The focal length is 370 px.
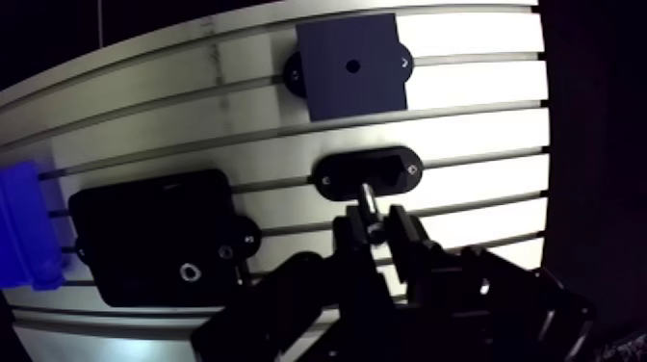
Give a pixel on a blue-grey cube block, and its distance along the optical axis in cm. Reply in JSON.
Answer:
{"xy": [351, 64], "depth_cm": 26.4}

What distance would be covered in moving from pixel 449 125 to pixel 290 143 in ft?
0.507

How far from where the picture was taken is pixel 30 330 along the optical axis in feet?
1.433

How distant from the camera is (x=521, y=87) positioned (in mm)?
319

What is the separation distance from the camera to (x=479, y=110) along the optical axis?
1.101ft

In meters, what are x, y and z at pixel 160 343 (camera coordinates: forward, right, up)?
(0.418, -0.193, -0.205)

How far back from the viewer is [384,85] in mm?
262

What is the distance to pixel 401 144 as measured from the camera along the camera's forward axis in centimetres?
34.4

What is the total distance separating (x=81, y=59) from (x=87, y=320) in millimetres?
354

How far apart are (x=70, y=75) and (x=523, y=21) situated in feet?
1.584

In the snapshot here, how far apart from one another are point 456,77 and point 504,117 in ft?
0.219

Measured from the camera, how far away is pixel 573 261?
1.404 meters

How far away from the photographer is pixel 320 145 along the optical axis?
34.8cm

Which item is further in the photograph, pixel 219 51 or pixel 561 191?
pixel 561 191

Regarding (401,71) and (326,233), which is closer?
(401,71)

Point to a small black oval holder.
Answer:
[368,173]

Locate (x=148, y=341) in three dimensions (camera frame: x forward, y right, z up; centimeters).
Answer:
(41.7, -20.9, -20.4)

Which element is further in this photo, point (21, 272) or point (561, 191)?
point (561, 191)

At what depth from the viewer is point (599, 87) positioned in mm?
1171
